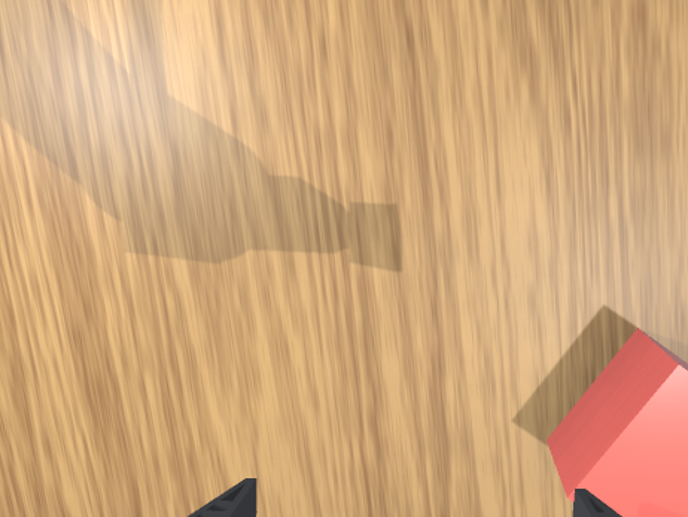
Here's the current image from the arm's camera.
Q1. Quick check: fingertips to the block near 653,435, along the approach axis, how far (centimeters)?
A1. That'd be 9.8 centimeters.

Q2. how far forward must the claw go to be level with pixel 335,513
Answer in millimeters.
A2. I'd say 155 millimeters.

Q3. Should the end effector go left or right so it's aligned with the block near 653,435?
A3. For the block near 653,435, it's right.

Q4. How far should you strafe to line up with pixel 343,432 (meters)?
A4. It comes to 0.043 meters left.

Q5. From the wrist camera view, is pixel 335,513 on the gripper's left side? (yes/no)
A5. Yes

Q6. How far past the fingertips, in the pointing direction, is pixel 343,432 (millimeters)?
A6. 155 millimeters from the fingertips.

